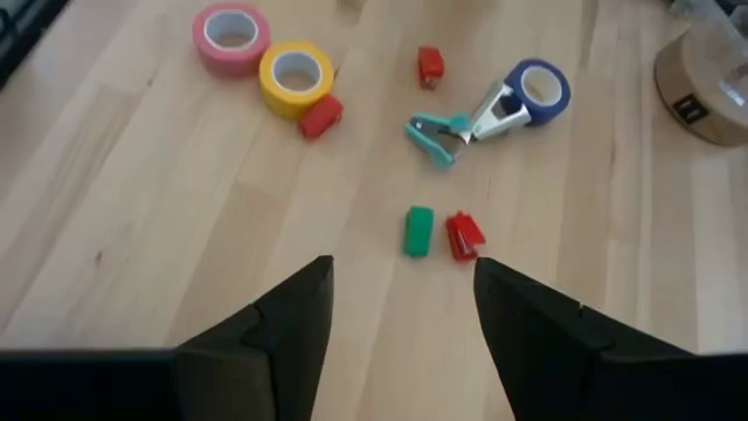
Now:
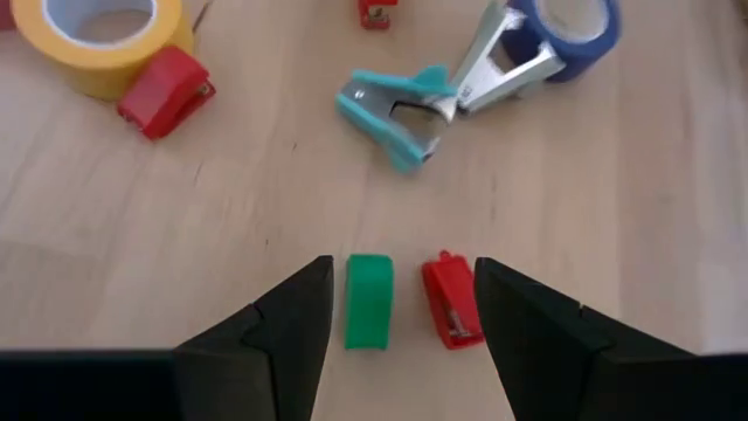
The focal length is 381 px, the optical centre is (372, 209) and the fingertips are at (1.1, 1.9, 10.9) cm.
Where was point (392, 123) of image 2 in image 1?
[435, 142]
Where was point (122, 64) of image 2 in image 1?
[306, 102]
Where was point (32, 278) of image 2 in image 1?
[252, 204]
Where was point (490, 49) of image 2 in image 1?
[492, 106]
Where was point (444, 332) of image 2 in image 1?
[455, 252]
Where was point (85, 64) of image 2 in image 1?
[290, 101]
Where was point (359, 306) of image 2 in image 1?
[415, 231]
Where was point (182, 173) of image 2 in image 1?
[323, 160]
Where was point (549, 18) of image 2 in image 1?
[528, 90]
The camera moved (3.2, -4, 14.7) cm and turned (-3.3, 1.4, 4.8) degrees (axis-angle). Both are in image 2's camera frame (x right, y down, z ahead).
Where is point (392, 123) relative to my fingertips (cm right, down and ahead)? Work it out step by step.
Match in image 1: (435, 142)
Lens distortion: small, but the shift is too small to rely on once the turn is undone
Depth by eye ≈ 17.4 cm
Right of the camera = (x - centre x) · depth / focal length = (392 - 372) · 17.4 / 381 = 0.9 cm
Down from the camera = (y - centre y) · depth / focal length = (123 - 209) · 17.4 / 381 = -3.9 cm
From the fingertips = (right, down, depth) - fingertips = (0.9, -3.9, 17.4) - (1.1, 1.9, 10.9) = (-0.2, -5.8, 6.5) cm
Between the fingers? no
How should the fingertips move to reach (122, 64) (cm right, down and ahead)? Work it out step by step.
Match in image 1: (306, 102)
Lens distortion: small
Corrected for the turn = (306, 102) rotated by (3.3, -1.4, -4.8) degrees = (285, 84)
Parallax in x = 285 - 122 = 163 px
Pixels from centre = 285 - 372 = -87 px
Depth = (focal length · move right - pixels from centre · move ahead) / parallax = (381 · 3.2 - (-87) · 14.7) / 163 = (1219.2 - (-1278.9)) / 163 = 2498.1 / 163 = 15.3 cm
Right of the camera ≈ -10.2 cm
Down from the camera ≈ -5.9 cm
From the fingertips = (right, down, depth) - fingertips = (-10.2, -5.9, 15.3) - (1.1, 1.9, 10.9) = (-11.3, -7.8, 4.4) cm
Between the fingers? no
